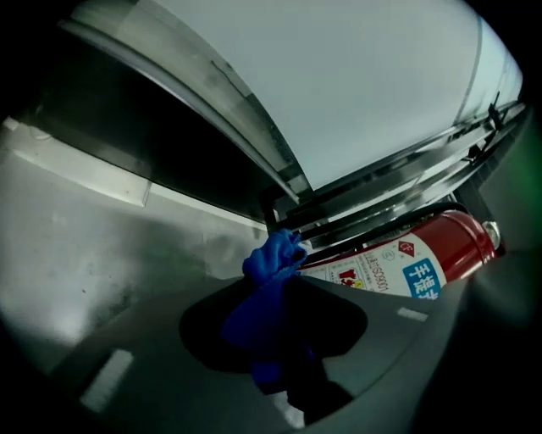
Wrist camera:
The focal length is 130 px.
**Question:** how much deeper in the frame is the spot at (367,135) than the spot at (273,272)
**Answer:** 112 millimeters

**Question:** How far off is the spot at (243,208) from whoever took this picture?
**Answer:** 351 millimeters

**Question:** Looking at this photo, what's the depth of the spot at (340,169)?
**Answer:** 298 millimeters

**Question:** How do the spot at (233,102) and the spot at (169,234) compare, which is closer to the camera?
**Answer:** the spot at (233,102)

**Question:** depth of the spot at (345,109)
**Answer:** 155 millimeters

**Question:** From the spot at (273,272), how far is the spot at (233,102)?
**Answer:** 198 millimeters

